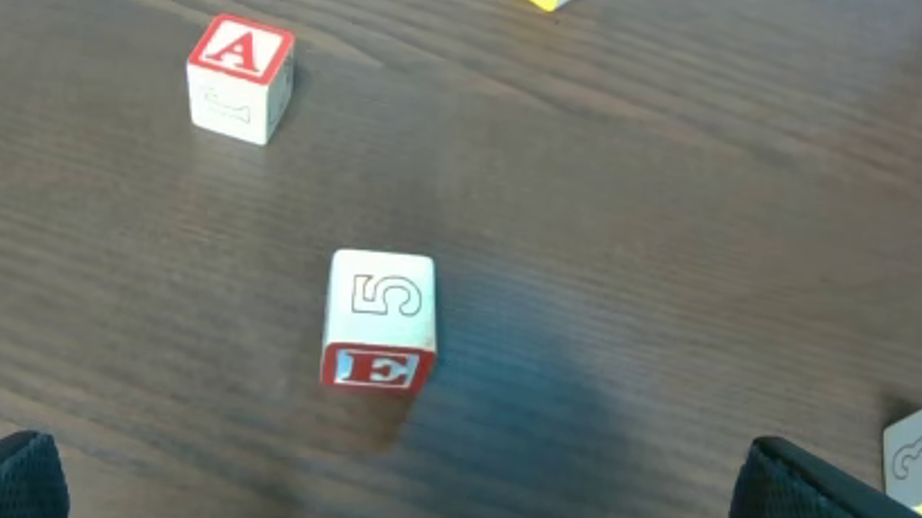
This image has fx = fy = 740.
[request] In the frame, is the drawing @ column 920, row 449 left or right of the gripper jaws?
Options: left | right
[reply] right
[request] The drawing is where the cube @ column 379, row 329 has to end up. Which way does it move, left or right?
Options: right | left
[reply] right
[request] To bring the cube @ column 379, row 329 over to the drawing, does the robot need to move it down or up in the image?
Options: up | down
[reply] down
